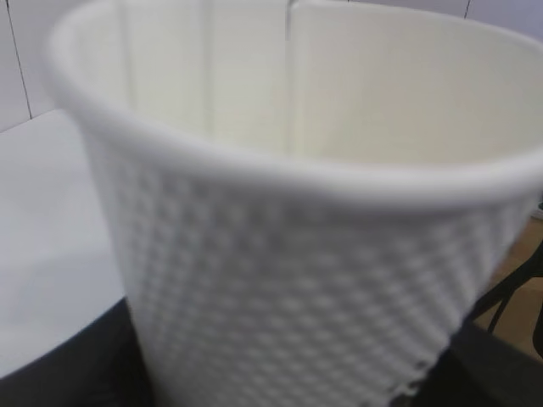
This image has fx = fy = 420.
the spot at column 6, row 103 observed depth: 22.9 inches.
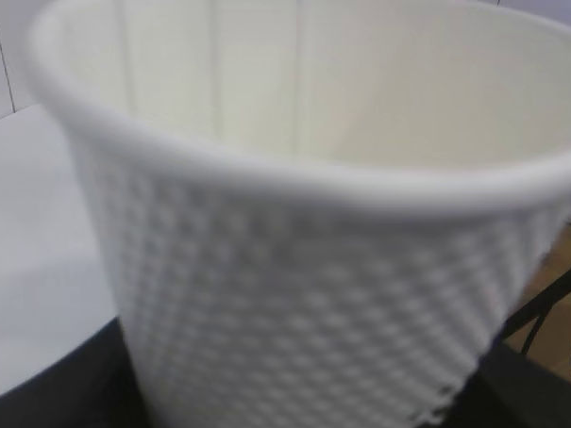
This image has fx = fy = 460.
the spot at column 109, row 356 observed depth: 3.0 inches.
